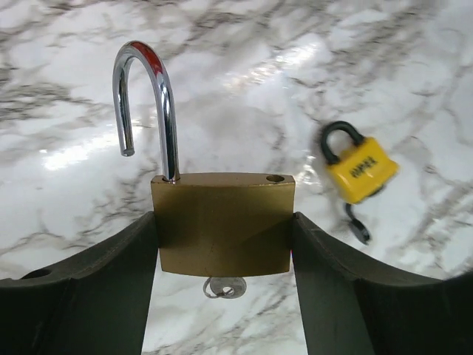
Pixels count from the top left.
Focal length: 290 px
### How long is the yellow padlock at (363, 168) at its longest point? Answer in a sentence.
The real-world length of the yellow padlock at (363, 168) comes to approximately 6.5 centimeters.

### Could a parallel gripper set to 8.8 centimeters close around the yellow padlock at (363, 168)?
yes

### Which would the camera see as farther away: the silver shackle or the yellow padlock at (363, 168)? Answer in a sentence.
Between the silver shackle and the yellow padlock at (363, 168), the object deeper in the scene is the yellow padlock.

